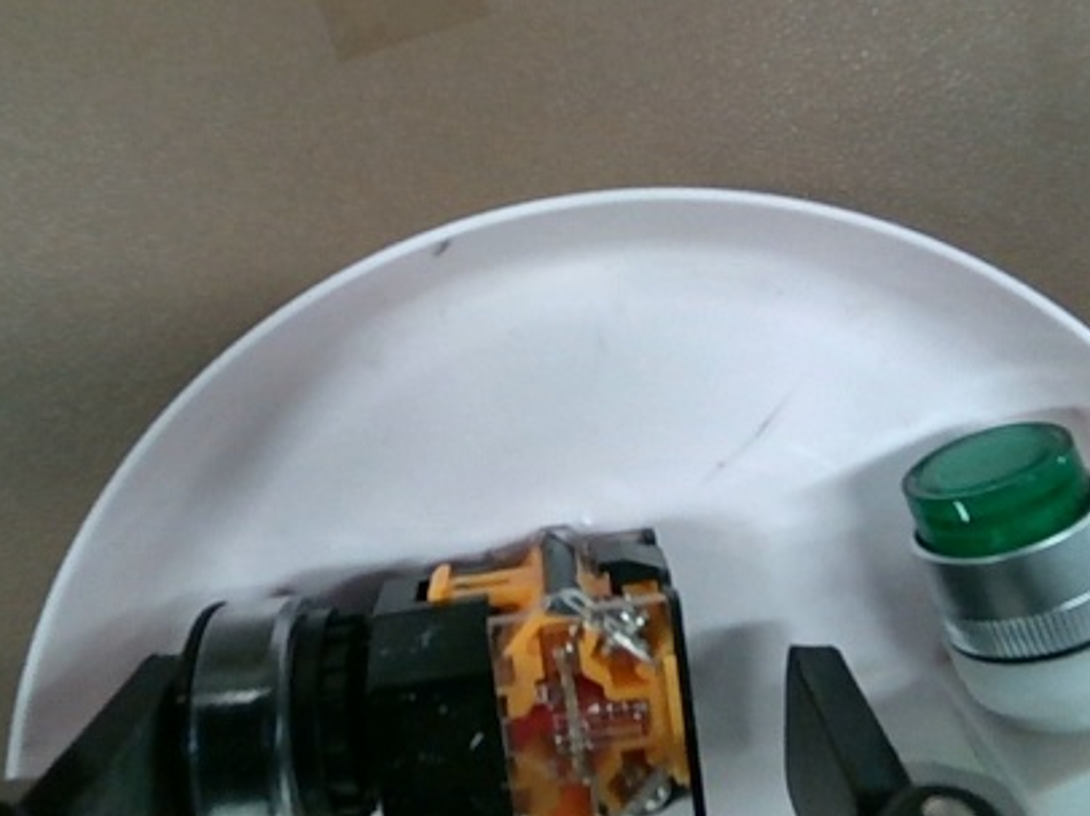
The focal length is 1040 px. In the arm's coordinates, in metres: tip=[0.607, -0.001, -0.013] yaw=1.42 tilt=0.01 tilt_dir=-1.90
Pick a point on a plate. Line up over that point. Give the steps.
Plate: pixel (720, 369)
Where the gripper would land: (498, 678)
Gap right in the image: about 0.035 m
Gap up in the image: about 0.050 m
Image right, in the arm's axes = (cos(yaw), sin(yaw)) = (cos(1.42), sin(1.42)) = (0.150, 0.989)
Image up, in the arm's axes = (-sin(yaw), cos(yaw)) = (-0.989, 0.150)
Move = gap right * image right + gap up * image up = 0.035 * (0.150, 0.989) + 0.050 * (-0.989, 0.150) = (-0.044, 0.042) m
Goal = tip + move = (0.607, -0.001) + (-0.044, 0.042) = (0.563, 0.041) m
Length of the move = sqrt((-0.044)^2 + 0.042^2) = 0.061 m
Already lined up (within 0.02 m)? 0.061 >= 0.02, so no
